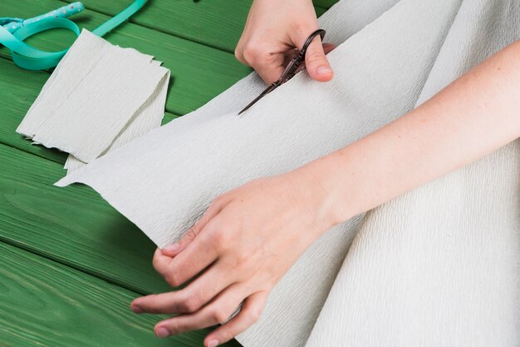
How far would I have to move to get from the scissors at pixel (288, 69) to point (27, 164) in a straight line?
0.249 meters

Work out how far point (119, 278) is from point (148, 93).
0.196 meters

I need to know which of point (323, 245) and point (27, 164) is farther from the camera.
point (27, 164)

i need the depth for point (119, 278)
0.674 meters

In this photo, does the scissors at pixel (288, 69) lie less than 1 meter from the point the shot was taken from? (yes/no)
yes

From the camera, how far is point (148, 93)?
0.786 meters

